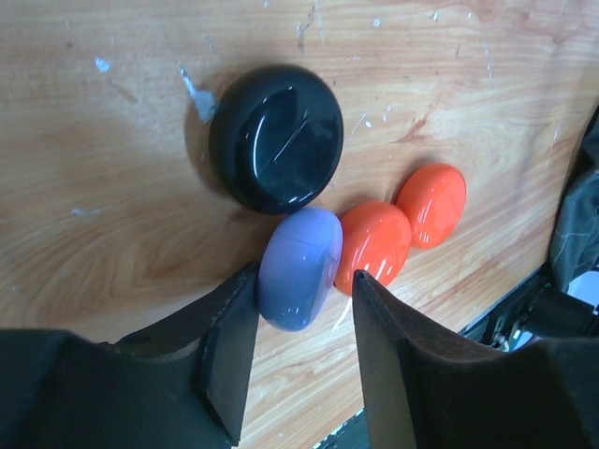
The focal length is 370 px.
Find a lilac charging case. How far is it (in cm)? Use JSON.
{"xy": [300, 261], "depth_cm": 12.8}
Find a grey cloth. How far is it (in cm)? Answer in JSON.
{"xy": [575, 240], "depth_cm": 43.2}
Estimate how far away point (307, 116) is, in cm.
11.4
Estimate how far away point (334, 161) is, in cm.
13.0
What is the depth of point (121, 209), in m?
0.109
